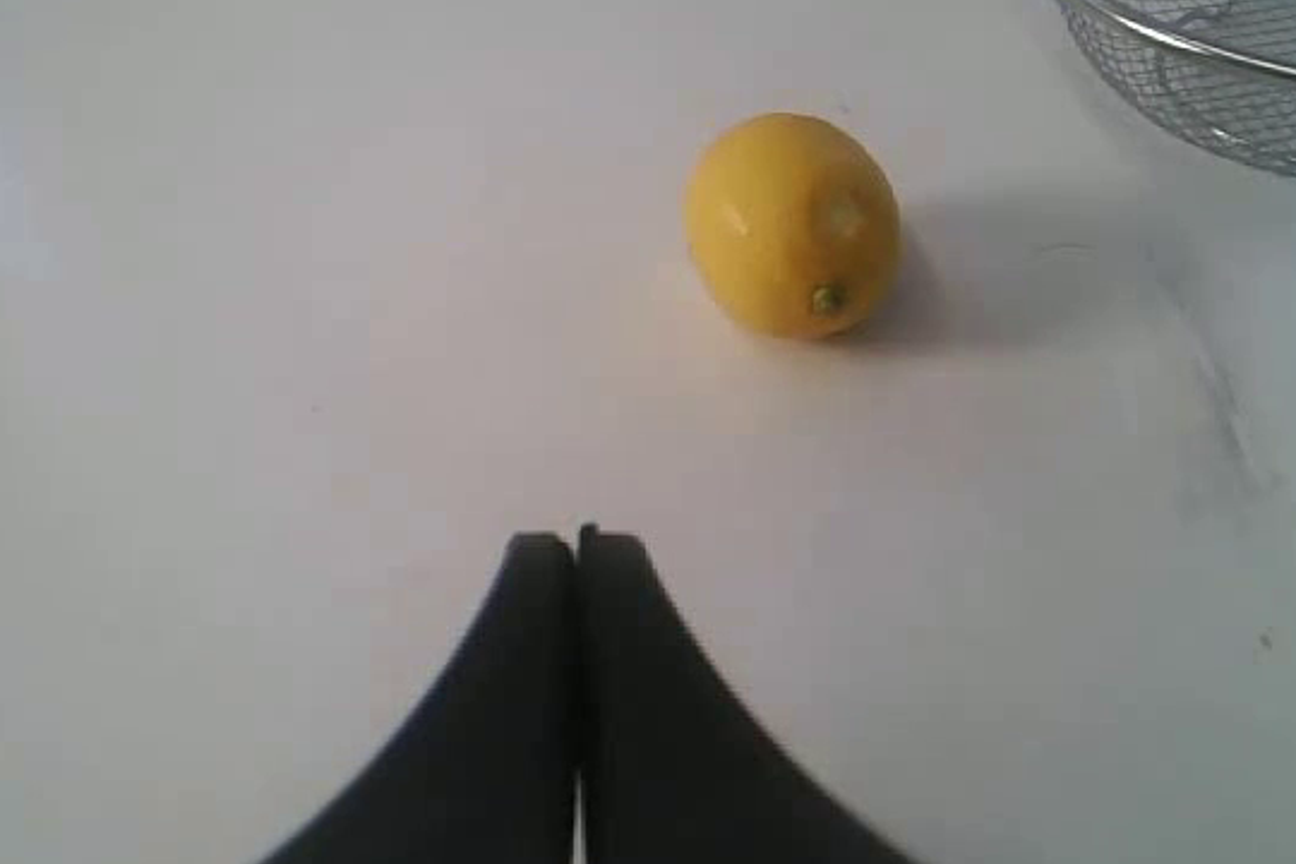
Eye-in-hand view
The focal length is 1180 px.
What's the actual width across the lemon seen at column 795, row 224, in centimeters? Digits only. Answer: 5.2
